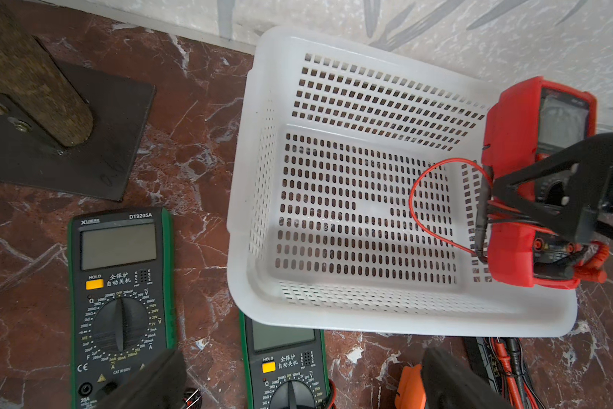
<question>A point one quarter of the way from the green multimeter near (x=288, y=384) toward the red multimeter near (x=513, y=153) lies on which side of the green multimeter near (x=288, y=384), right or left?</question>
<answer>right</answer>
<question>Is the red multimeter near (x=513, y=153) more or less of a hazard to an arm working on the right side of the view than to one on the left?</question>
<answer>more</answer>
